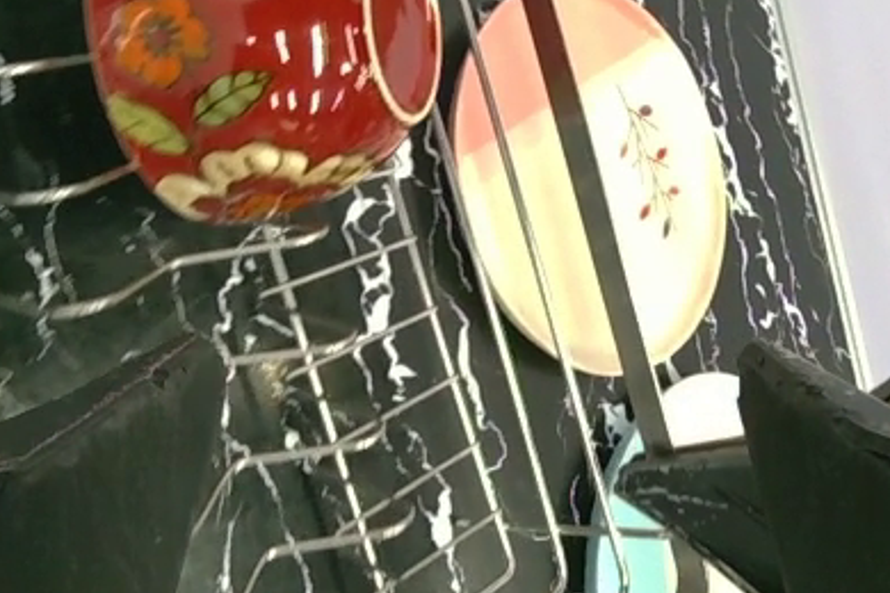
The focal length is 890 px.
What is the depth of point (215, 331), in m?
0.328
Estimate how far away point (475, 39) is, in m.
0.413
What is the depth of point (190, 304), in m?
0.323
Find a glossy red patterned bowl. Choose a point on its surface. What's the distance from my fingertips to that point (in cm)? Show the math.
Where the fingertips would meet: pixel (482, 354), depth ~ 14.9 cm
Glossy red patterned bowl: pixel (265, 19), depth ~ 21.4 cm
Ahead = object depth - fingertip depth = 21.4 - 14.9 = 6.5 cm
Right of the fingertips ~ -5.3 cm
Down from the fingertips ~ -7.2 cm
Straight-line distance = sqrt(ahead**2 + right**2 + down**2) = sqrt(6.5**2 + (-5.3)**2 + (-7.2)**2) = 11.1 cm
